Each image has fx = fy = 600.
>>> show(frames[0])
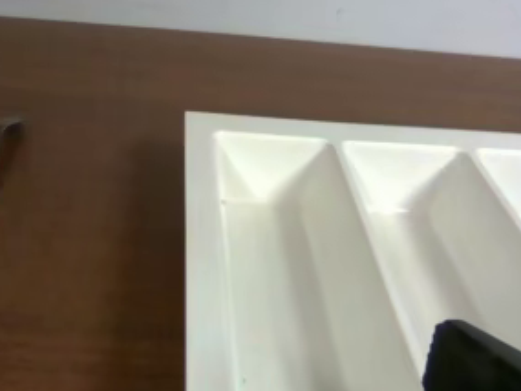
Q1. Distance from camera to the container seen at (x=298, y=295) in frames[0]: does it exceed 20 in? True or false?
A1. False.

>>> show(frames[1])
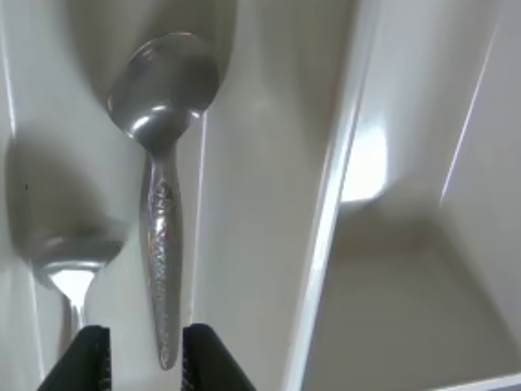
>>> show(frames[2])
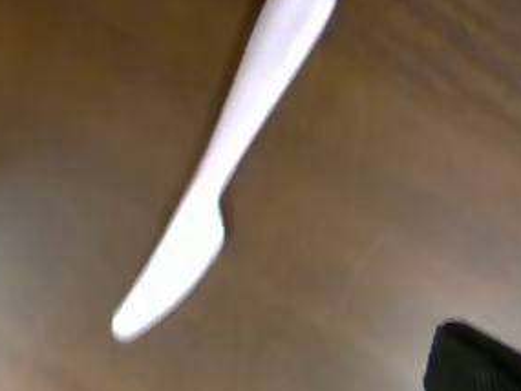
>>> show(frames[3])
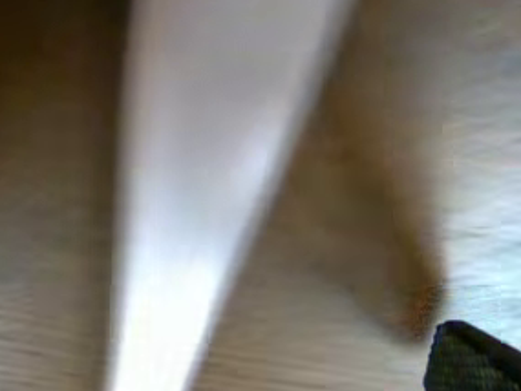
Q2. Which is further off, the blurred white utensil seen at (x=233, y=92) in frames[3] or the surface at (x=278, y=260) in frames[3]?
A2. The surface at (x=278, y=260) in frames[3].

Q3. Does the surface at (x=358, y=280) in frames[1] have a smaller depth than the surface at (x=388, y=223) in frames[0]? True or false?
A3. True.

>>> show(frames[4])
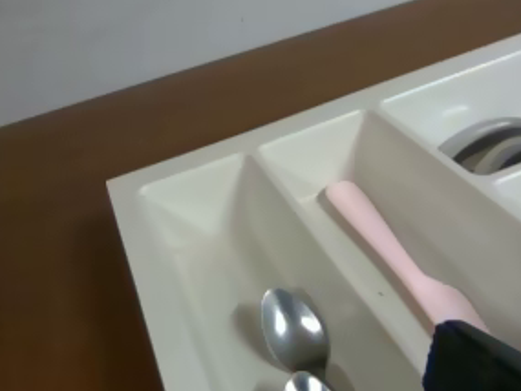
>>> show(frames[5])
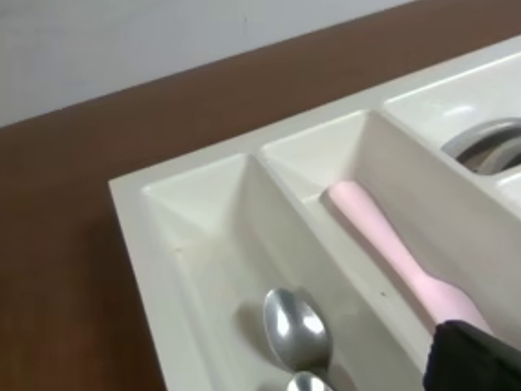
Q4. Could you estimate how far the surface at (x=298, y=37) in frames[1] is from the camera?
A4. 4.9 in.

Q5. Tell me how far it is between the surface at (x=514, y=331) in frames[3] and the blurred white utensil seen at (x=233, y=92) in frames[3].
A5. 2.7 in.

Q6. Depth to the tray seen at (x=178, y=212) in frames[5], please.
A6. 14.5 in.

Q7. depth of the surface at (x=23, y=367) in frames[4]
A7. 12.7 in.

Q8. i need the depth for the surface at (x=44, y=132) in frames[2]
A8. 9.3 in.

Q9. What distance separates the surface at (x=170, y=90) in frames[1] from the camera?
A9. 5.6 in.

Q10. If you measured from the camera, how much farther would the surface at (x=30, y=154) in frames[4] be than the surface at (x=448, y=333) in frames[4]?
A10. 16.6 in.

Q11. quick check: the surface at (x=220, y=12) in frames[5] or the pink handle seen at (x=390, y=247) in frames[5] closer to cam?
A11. The pink handle seen at (x=390, y=247) in frames[5].

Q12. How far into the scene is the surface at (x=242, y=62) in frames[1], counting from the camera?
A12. 5.8 in.

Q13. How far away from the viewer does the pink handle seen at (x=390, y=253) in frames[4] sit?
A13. 13.4 in.

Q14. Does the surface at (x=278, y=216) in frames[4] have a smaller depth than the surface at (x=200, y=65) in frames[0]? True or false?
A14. True.

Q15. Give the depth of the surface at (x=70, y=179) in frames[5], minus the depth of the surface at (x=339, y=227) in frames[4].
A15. 4.0 in.

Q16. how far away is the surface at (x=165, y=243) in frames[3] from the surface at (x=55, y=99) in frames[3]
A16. 1.0 in.

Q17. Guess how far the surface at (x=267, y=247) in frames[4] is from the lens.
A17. 14.1 in.

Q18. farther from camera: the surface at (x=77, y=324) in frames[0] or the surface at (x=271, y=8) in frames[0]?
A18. The surface at (x=271, y=8) in frames[0].

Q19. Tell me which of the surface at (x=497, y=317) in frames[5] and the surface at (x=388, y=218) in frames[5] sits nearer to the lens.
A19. The surface at (x=497, y=317) in frames[5].

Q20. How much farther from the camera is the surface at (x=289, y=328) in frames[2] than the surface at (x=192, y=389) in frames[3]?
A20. 6.0 in.

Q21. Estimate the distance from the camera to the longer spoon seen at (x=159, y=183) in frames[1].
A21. 6.5 in.

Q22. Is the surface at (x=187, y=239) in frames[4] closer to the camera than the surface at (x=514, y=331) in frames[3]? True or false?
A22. False.

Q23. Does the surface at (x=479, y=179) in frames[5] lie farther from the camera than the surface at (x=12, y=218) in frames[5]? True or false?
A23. False.

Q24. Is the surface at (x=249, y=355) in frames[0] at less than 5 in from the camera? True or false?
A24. False.

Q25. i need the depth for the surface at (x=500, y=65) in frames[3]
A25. 3.2 in.

